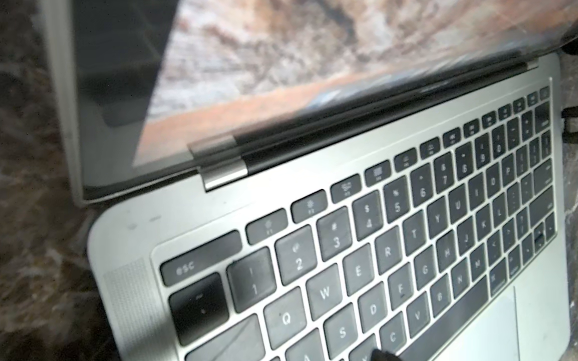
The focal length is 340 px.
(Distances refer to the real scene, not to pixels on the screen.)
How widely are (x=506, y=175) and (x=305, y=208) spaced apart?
156 millimetres

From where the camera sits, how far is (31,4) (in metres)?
0.07

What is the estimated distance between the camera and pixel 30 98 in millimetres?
75

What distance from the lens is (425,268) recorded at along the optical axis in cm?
17.2

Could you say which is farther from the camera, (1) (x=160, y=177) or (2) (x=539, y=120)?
(2) (x=539, y=120)

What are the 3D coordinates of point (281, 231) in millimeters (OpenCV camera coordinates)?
(-3, 16, 117)

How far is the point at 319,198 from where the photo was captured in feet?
0.42

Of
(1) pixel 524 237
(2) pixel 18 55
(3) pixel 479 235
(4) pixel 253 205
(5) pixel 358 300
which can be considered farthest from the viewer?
(1) pixel 524 237

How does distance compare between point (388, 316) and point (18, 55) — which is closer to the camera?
point (18, 55)

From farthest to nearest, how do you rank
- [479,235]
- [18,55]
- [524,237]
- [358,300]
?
[524,237]
[479,235]
[358,300]
[18,55]

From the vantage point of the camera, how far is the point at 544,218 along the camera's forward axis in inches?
10.32

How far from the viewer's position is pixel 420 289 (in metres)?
0.17

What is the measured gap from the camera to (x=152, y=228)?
0.09m

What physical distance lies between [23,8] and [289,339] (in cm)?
12.0

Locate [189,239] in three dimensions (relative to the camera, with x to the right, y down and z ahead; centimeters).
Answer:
(-3.0, 1.6, 9.7)

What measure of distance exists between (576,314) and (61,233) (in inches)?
16.64

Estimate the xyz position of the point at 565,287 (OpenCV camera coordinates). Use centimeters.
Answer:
(21.5, 7.9, 29.7)

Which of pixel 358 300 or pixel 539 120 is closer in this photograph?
pixel 358 300

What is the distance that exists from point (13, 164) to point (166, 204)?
0.124ft

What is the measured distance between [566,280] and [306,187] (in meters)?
0.28

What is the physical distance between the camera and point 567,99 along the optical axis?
299 mm

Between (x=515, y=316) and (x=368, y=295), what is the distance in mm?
150

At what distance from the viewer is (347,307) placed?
13.9 centimetres
